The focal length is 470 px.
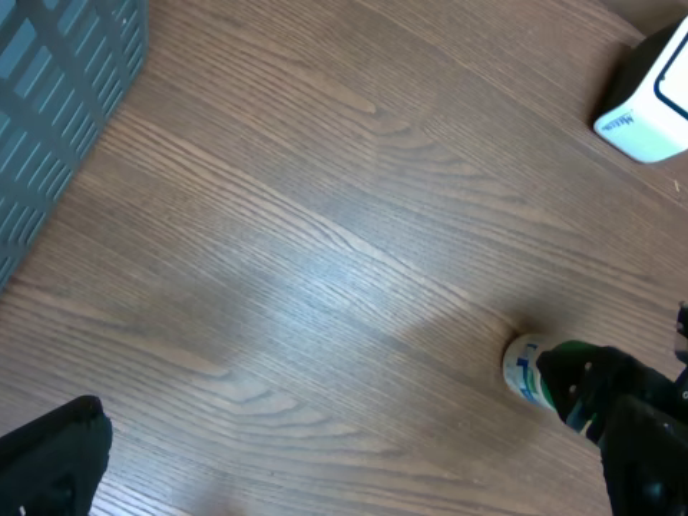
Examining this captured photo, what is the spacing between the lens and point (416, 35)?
0.468 meters

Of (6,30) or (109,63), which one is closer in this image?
(6,30)

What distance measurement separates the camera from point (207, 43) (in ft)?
1.358

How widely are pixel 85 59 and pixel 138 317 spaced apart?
8.33 inches

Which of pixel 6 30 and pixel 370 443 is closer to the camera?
pixel 6 30

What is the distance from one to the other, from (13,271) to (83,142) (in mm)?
110

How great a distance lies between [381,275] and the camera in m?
0.446

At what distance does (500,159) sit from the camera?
0.486 m

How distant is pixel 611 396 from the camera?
325 mm

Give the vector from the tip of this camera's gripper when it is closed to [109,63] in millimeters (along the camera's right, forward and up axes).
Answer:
(-146, 197, 158)

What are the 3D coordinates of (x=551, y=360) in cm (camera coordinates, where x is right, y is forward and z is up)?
(17.0, 38.5, -8.4)

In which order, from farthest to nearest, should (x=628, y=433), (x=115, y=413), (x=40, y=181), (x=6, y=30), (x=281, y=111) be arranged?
(x=281, y=111) → (x=115, y=413) → (x=40, y=181) → (x=6, y=30) → (x=628, y=433)

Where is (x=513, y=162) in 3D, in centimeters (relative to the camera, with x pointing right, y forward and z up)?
(17.7, 48.9, 10.0)

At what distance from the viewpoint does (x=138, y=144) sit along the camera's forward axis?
1.294 ft

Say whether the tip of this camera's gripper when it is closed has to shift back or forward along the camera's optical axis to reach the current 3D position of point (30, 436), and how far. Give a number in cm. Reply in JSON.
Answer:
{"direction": "back", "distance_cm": 2.2}

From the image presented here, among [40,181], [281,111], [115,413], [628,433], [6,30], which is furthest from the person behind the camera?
[281,111]

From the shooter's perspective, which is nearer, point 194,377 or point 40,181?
point 40,181

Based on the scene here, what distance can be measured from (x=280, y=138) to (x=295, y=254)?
108mm

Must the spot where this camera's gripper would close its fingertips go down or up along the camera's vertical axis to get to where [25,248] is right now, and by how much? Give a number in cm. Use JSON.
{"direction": "up", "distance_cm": 4.1}

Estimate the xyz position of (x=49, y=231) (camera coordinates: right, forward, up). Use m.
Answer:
(-0.241, 0.373, 0.022)

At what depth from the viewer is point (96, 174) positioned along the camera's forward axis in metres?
0.385

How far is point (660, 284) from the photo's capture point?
1.740 ft

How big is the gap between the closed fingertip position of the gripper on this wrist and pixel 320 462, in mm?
361

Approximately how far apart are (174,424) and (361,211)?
252 mm

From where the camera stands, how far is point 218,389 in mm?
402

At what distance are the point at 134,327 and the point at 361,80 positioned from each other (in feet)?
1.008

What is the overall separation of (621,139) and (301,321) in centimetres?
39.4
